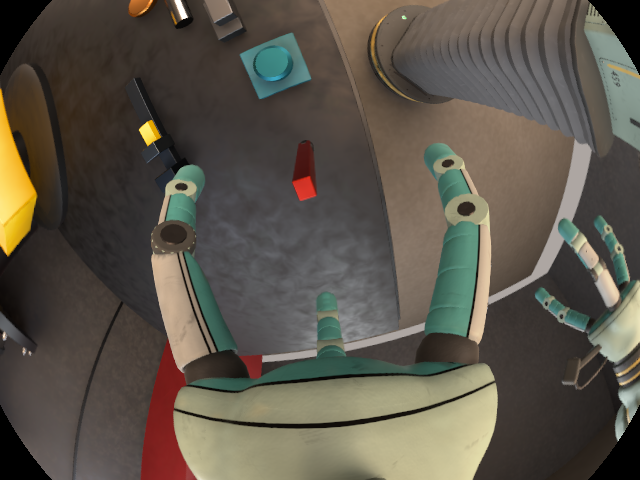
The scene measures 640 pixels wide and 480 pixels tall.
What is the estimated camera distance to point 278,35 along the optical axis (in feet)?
0.881

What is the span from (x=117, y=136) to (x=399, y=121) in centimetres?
135.1

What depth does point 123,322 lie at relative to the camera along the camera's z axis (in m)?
1.158

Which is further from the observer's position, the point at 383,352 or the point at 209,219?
the point at 383,352

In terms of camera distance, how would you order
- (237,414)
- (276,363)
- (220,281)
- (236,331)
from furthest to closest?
(276,363), (236,331), (220,281), (237,414)

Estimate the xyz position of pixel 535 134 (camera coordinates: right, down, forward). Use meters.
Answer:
(1.876, -0.918, 1.047)

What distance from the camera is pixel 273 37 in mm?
270

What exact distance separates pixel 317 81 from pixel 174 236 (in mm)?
406

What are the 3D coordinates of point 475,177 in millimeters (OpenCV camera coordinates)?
(1223, -492, 1353)

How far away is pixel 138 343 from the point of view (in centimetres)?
122.4

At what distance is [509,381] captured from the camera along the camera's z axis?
171.8cm

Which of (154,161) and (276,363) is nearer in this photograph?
(154,161)

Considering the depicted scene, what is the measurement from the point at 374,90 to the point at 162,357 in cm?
253.3

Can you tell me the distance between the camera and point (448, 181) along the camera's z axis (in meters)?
0.080

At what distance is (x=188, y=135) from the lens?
376 millimetres

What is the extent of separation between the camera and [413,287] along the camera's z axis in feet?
7.064

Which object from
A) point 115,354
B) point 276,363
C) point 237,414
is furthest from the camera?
point 276,363

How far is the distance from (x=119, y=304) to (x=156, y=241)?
2.009 metres

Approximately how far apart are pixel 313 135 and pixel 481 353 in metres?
3.534

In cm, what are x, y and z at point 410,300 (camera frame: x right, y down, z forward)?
(105.5, 70.5, 231.3)

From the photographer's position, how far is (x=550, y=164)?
3.934 ft

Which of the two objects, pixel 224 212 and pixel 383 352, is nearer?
pixel 224 212

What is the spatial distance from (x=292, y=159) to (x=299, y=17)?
12.01 inches
